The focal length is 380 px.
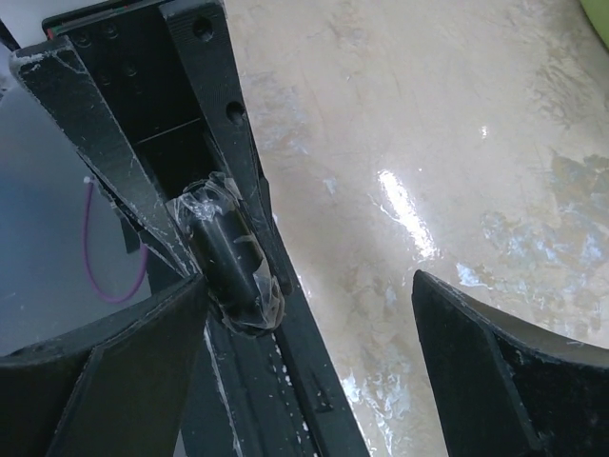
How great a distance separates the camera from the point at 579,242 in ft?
1.028

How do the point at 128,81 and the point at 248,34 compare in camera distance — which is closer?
the point at 128,81

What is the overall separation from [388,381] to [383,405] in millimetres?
19

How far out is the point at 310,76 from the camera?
1.470 feet

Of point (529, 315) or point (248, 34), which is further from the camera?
point (248, 34)

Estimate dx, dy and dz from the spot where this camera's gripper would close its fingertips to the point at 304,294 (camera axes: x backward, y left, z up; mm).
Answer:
(-209, 6, -40)

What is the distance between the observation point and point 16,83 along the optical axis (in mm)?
582

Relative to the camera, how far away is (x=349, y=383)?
1.054ft

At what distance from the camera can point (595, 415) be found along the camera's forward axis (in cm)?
5.6

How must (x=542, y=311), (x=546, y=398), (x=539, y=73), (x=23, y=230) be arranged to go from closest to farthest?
(x=546, y=398) → (x=542, y=311) → (x=539, y=73) → (x=23, y=230)

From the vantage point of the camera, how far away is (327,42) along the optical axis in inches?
18.12

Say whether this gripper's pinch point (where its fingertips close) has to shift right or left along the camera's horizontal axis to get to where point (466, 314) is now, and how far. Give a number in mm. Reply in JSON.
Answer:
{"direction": "right", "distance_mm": 41}

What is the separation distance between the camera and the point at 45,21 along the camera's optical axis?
13.5cm

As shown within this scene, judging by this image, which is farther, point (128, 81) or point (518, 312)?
point (518, 312)

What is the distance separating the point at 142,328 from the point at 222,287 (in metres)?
0.051

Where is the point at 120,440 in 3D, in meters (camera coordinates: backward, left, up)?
(-0.081, 0.042, -0.045)

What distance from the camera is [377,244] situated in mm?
357

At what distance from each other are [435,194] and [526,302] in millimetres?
123

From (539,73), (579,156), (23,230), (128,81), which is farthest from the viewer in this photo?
(23,230)

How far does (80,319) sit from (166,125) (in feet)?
1.092

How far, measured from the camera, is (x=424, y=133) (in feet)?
1.261

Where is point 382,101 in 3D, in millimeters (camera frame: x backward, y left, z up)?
(-411, -77, 146)

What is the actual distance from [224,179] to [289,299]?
0.741 feet

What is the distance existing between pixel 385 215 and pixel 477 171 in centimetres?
9.6

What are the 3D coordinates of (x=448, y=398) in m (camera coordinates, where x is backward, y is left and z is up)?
(-0.107, -0.039, -0.047)

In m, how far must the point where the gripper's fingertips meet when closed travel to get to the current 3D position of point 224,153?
0.062

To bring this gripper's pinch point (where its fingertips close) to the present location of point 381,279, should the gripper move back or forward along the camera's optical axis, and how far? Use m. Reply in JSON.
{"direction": "forward", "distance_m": 0.196}
